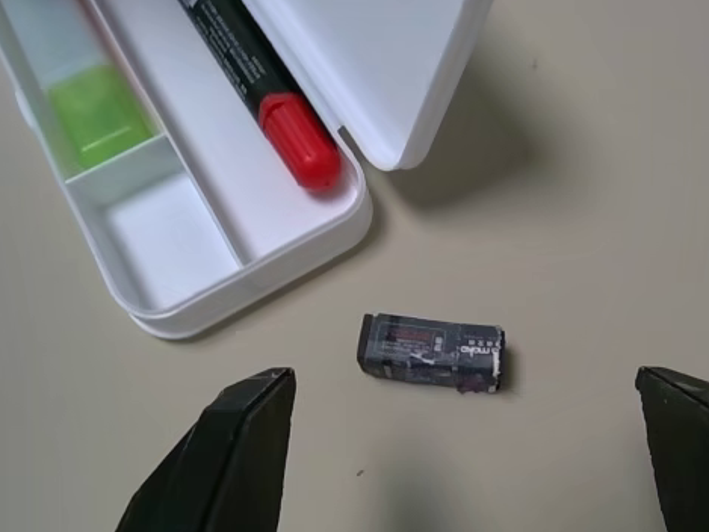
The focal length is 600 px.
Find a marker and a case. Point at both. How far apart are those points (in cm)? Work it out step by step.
Marker: at (253, 67), depth: about 20.2 cm
Case: at (195, 219), depth: about 19.6 cm
Gap in the image plane: about 5.6 cm
Depth gap = 20.2 - 19.6 = 0.6 cm
Total distance = sqrt(gap in the image plane^2 + depth gap^2) = sqrt(5.6^2 + 0.6^2) = 5.6 cm
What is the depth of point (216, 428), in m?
0.092
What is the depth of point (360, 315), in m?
0.189
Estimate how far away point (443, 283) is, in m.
0.192
